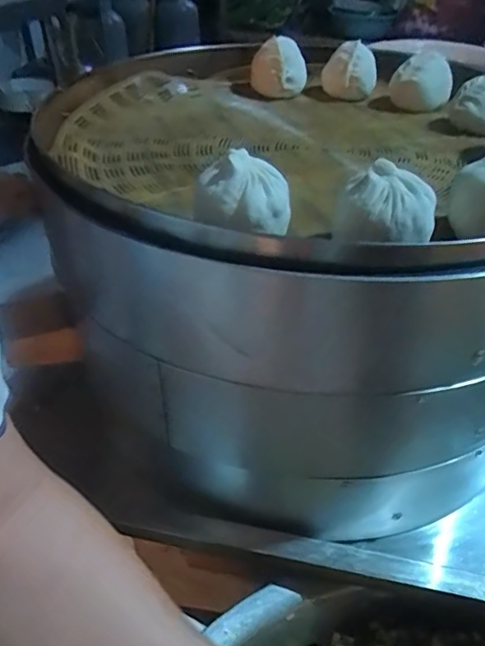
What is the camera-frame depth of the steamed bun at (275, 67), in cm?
62.0
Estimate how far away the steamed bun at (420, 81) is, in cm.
61.8
